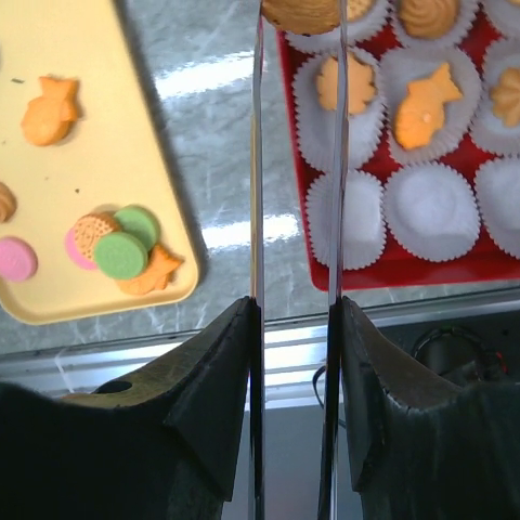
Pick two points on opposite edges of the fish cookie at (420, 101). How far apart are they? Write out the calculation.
True size ≈ 3.3 cm
Edge pixels: (407, 93), (444, 118)
Apparent size = √((444 − 407)² + (118 − 93)²) = 45 px
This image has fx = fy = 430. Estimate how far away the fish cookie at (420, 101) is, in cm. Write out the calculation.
Depth = focal length × true size / apparent size = 430 × 3.3 / 45 = 31.5 cm
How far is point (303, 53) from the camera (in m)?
0.30
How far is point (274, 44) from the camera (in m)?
0.33
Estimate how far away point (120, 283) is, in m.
0.39
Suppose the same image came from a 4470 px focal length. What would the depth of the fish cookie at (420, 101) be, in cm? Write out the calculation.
Depth = focal length × true size / apparent size = 4470 × 3.3 / 45 = 327.8 cm
